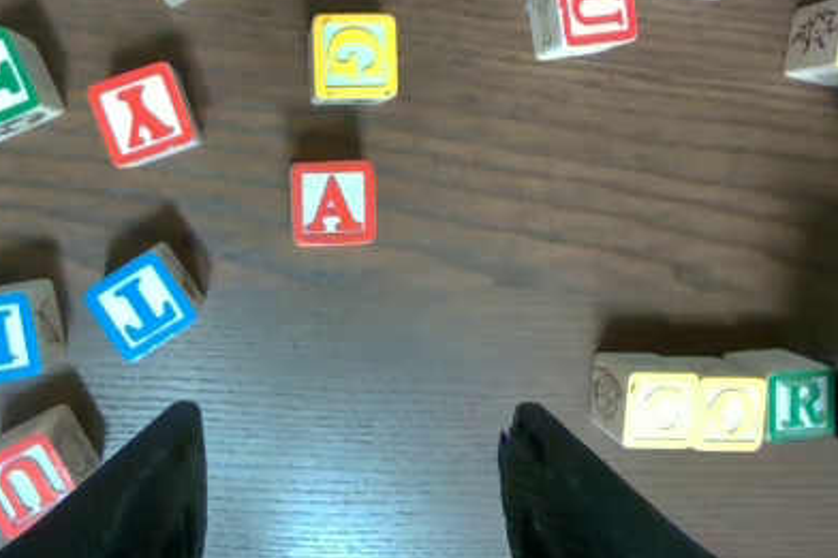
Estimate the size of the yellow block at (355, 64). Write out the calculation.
True span ~ 3.1 cm
Edges: (355, 16), (355, 101)
Span in the image = 101 - 16 = 85 px
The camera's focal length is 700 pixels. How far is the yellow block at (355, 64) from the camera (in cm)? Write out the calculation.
Depth = focal length * true span / span in the image = 700 * 3.1 / 85 = 25.5 cm
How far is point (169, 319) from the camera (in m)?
0.25
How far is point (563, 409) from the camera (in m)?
0.30
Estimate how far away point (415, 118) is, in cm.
28.6
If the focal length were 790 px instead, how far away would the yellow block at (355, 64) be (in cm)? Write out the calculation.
Depth = focal length * true span / span in the image = 790 * 3.1 / 85 = 28.8 cm
